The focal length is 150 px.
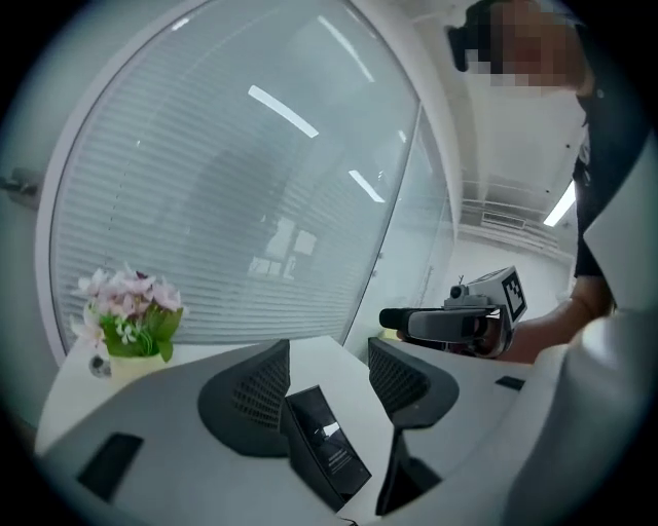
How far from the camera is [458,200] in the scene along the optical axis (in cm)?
206.6

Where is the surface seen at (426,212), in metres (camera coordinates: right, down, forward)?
(0.787, -0.422, 1.099)

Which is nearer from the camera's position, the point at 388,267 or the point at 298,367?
the point at 298,367

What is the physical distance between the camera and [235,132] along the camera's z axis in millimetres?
253

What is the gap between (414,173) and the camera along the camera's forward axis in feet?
2.709

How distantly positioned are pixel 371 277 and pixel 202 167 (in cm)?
75.4

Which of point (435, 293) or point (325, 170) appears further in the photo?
point (435, 293)

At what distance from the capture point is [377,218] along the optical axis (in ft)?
2.245

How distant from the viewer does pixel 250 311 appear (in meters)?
0.412

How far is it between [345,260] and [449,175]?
1821mm

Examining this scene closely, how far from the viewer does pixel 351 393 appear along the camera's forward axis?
353mm

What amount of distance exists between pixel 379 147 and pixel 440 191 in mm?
1196

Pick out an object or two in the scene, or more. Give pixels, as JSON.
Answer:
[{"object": "telephone", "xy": [327, 457]}]

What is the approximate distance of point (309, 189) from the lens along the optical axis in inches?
17.01

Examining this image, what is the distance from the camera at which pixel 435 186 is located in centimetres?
115.7

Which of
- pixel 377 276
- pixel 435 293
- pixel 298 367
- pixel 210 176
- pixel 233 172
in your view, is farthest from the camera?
pixel 435 293

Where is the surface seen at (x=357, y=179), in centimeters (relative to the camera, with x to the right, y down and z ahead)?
(10.9, -32.3, 54.0)

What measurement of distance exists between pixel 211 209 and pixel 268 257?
0.619 ft
